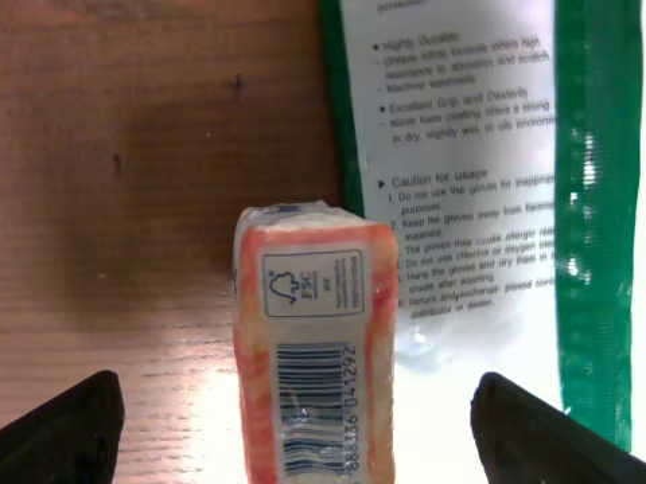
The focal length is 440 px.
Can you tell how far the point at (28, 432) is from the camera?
6.5 cm

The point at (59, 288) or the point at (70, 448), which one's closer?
the point at (70, 448)

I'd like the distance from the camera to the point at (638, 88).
11.0 cm

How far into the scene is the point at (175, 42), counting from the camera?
11.2 cm

